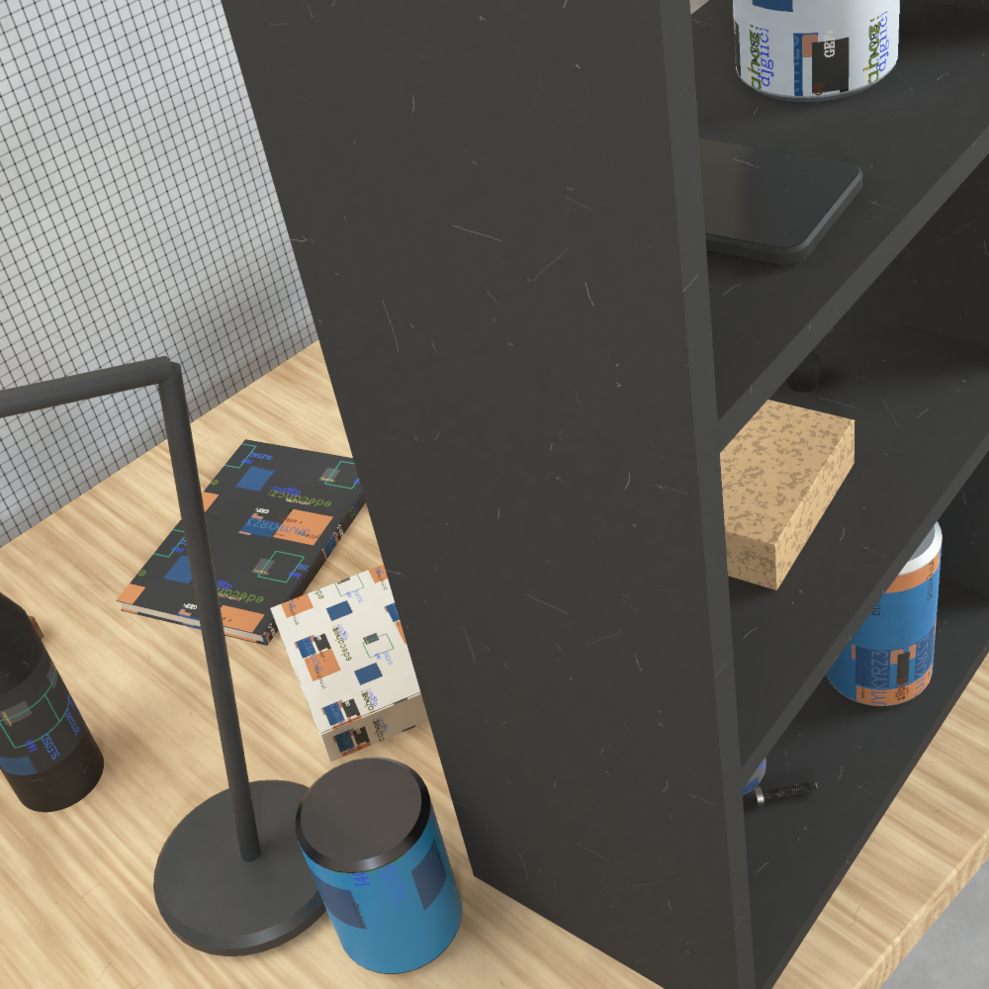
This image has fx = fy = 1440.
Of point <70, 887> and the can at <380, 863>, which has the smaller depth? The can at <380, 863>
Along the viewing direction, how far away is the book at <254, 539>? Approx. 109.5 cm
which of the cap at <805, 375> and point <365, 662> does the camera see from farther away Point <365, 662>
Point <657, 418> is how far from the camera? Approx. 49.3 cm
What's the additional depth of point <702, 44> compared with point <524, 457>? Approx. 15.8 cm
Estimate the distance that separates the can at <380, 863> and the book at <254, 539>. Approx. 40.3 cm
